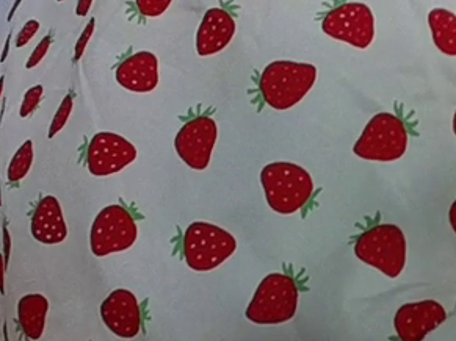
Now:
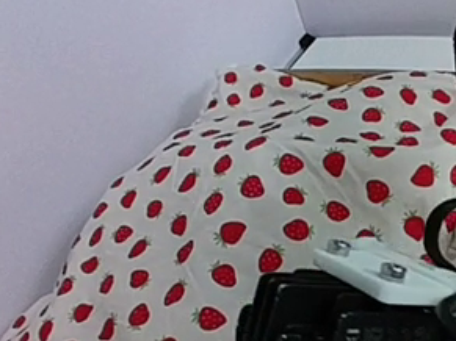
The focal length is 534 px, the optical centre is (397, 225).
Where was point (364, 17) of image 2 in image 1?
out of view
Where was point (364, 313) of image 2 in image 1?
moved
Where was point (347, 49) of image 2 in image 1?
out of view
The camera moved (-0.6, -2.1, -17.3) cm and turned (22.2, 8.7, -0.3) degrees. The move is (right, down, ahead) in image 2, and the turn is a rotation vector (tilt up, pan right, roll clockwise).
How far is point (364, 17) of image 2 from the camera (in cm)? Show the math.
Same point in image 1: out of view, so can't triangulate
Depth ≈ 86.5 cm
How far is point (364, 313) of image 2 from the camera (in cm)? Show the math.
Same point in image 1: it moved, so can't triangulate
Depth ≈ 12.8 cm
